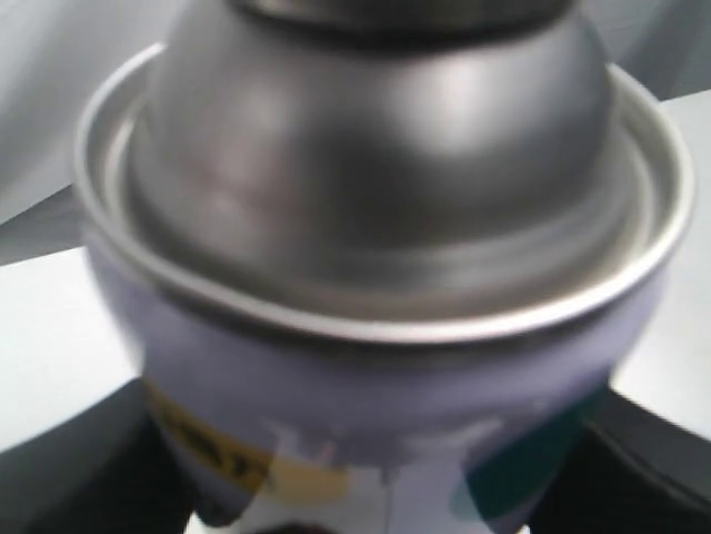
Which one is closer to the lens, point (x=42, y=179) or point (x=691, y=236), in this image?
Point (x=691, y=236) is nearer.
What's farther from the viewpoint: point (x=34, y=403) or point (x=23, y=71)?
Point (x=23, y=71).
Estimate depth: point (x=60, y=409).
Roughly 372 mm.
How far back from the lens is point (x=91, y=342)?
It's about 407 mm away.
